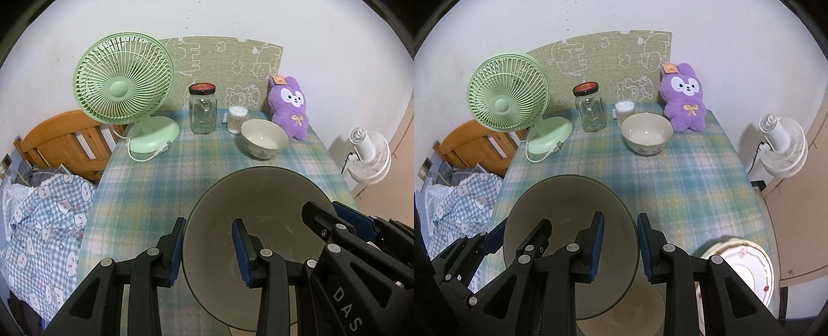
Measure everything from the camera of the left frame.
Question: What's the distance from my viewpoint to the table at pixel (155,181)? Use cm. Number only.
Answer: 35.5

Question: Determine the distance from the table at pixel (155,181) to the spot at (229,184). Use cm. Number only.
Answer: 27.4

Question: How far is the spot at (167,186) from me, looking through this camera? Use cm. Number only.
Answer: 34.6

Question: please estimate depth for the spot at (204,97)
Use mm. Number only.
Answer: 367

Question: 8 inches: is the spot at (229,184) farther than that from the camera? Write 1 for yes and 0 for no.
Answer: 0

